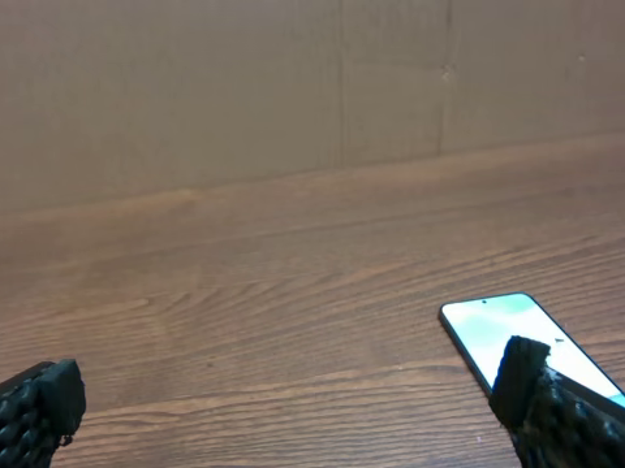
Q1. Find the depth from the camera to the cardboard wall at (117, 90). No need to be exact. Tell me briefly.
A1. 52 centimetres or so.

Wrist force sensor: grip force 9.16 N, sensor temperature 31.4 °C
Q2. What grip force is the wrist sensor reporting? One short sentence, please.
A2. The wrist sensor reports a grip force of 9.16 N.

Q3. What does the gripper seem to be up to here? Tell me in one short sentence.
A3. It seems to be reaching toward a smartphone, perhaps to pick it up.

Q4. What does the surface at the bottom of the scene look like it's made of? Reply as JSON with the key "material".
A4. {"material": "wood or wood-look laminate"}

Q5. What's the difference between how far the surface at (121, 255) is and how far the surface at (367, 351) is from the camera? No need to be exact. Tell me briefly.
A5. Looks like 13 centimetres.

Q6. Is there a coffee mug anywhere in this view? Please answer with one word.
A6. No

